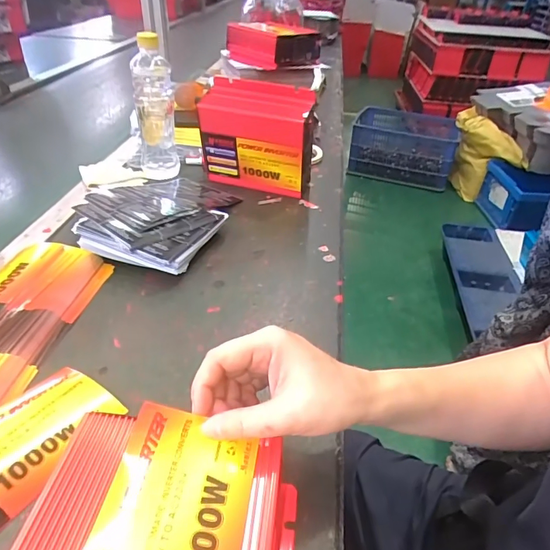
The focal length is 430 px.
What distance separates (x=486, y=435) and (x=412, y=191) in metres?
2.033

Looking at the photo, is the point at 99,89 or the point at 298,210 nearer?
the point at 298,210

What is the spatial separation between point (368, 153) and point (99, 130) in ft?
5.391

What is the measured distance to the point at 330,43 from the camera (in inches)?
64.35

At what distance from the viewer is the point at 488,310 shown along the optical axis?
4.499ft

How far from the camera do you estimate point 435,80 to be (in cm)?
233.4

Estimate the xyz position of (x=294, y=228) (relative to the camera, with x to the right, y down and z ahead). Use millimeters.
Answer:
(28, -68, 625)

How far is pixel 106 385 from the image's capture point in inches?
15.44

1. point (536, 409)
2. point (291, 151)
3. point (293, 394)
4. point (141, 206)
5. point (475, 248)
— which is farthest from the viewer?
point (475, 248)

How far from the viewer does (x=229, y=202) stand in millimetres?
665

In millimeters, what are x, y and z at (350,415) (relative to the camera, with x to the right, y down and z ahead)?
(50, 92, 280)

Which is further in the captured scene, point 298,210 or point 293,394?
point 298,210

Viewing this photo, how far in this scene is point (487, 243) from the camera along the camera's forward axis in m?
1.676

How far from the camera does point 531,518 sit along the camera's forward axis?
9.70 inches

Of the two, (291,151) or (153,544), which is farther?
(291,151)

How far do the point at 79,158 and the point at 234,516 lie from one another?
0.879 metres

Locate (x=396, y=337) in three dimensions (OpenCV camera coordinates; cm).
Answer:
(41.8, 21.5, 146.8)

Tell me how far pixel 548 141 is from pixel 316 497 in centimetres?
185.7

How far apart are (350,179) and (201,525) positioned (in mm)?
2157

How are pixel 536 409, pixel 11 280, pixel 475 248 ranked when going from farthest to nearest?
pixel 475 248 > pixel 11 280 > pixel 536 409

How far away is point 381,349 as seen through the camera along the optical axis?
1.452 metres

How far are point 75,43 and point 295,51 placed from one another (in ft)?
4.158

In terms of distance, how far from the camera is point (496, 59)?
2167 mm
